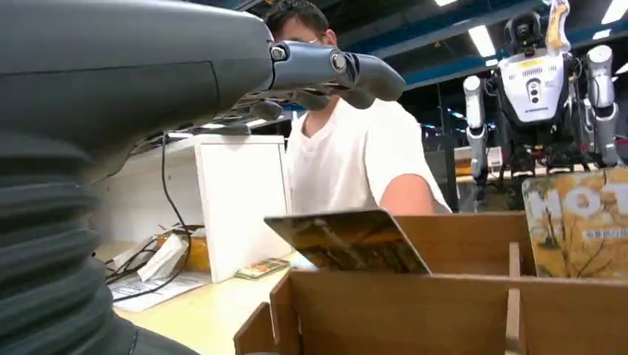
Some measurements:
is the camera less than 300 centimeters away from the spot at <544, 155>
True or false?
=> true
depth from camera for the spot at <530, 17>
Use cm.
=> 175.8
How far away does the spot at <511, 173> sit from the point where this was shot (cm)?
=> 180.5
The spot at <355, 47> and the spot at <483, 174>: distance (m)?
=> 3.271
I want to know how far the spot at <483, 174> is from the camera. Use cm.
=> 184.6
